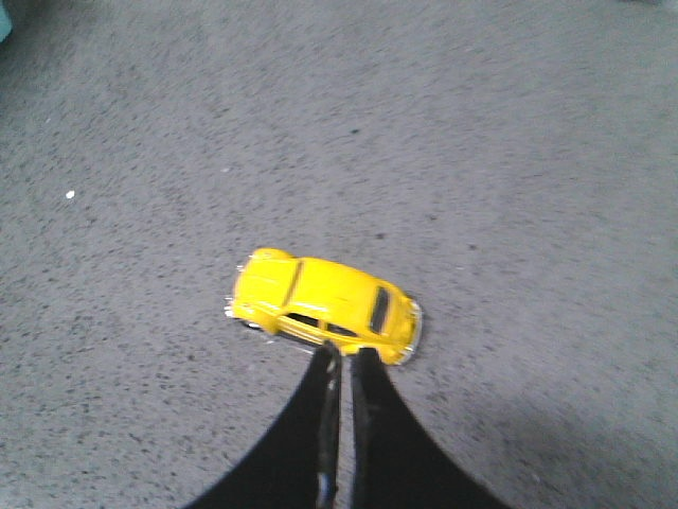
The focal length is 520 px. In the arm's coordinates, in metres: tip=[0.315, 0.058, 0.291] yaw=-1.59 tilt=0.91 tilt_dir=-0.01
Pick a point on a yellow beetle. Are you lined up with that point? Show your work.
Yellow beetle: pixel (316, 301)
Going straight down, the gripper lands at: (352, 484)
Offset right in the picture ≈ -0.016 m
Offset up in the picture ≈ 0.085 m
Picture right, in the arm's axes = (cos(yaw), sin(yaw)) = (cos(-1.59), sin(-1.59)) = (-0.019, -1.000)
Picture up, in the arm's axes = (-sin(yaw), cos(yaw)) = (1.000, -0.019)
Move = offset right × picture right + offset up × picture up = -0.016 × (-0.019, -1.000) + 0.085 × (1.000, -0.019) = (0.085, 0.014) m
Target = tip + move = (0.315, 0.058) + (0.085, 0.014) = (0.400, 0.072) m
Length of the move = √(0.085² + 0.014²) = 0.086 m
Lined up (within 0.02 m)? 0.086 ≥ 0.02, so no
